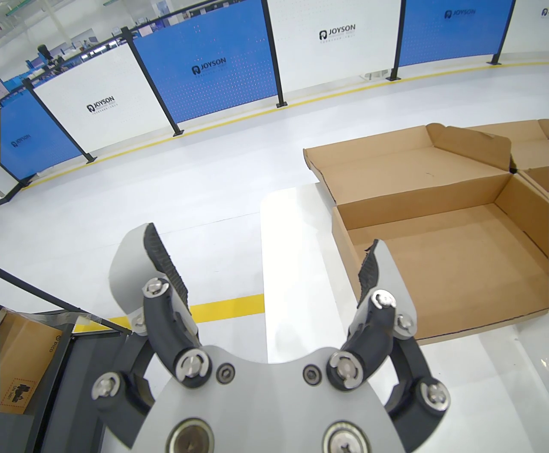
Okay, pixel x=209, y=127 versus pixel x=272, y=7: which one's closer to the camera? Answer: pixel x=272, y=7
Distance from camera to pixel x=364, y=82 minus distance to pixel x=449, y=285: what is it? A rough figure will do. Answer: 2.3 m
Is pixel x=413, y=22 more distant from the camera than 4.4 m? Return a boolean. Answer: false
If I'm looking through this camera, how far away is pixel x=357, y=56? A rough figure will do. Answer: 2.3 m
Calculate the distance from pixel x=209, y=127 to pixel x=413, y=22. A rough figure will do. Answer: 2.7 m
Find the distance between pixel x=449, y=285 and pixel x=272, y=7. A rough figure will do. Answer: 2.9 m
Does pixel x=416, y=77 lie beyond 4 m of the camera? Return a boolean. Answer: false
